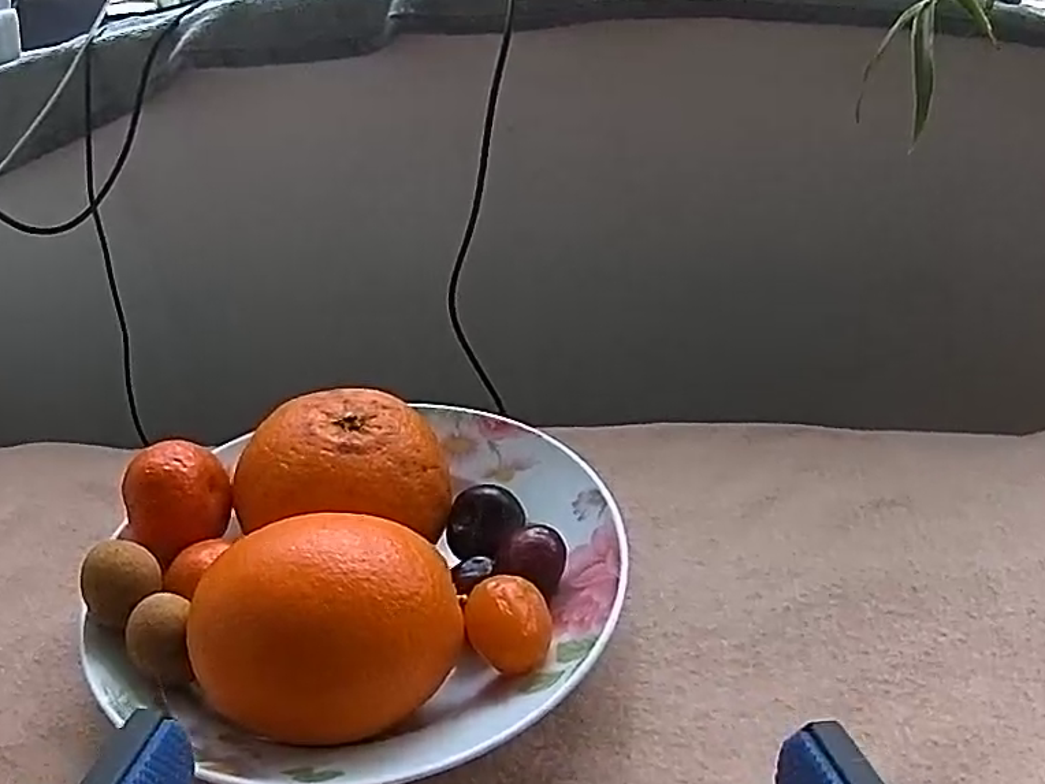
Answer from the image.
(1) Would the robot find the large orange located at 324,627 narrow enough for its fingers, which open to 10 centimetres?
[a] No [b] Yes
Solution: b
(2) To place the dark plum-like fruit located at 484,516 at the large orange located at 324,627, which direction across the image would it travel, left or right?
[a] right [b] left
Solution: b
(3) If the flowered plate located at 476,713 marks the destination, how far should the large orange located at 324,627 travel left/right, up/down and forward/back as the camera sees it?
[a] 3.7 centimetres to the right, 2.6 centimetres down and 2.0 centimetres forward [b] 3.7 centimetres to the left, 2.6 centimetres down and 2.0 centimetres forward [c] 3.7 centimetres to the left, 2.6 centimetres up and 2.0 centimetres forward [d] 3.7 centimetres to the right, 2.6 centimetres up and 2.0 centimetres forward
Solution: a
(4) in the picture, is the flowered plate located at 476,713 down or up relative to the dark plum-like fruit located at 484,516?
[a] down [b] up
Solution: a
